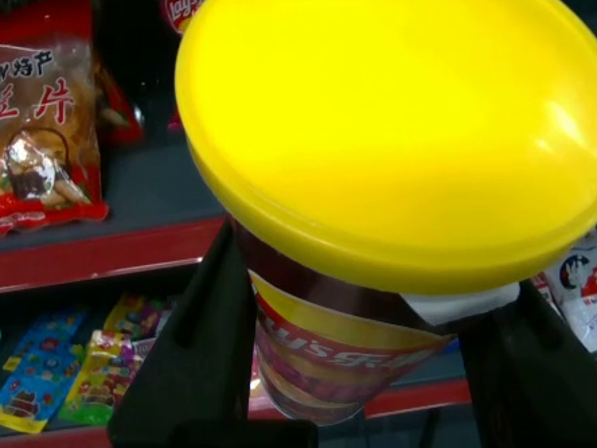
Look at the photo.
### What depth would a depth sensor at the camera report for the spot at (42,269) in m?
approx. 0.438 m

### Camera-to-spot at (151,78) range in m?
approx. 0.613 m

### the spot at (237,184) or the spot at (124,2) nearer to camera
the spot at (237,184)

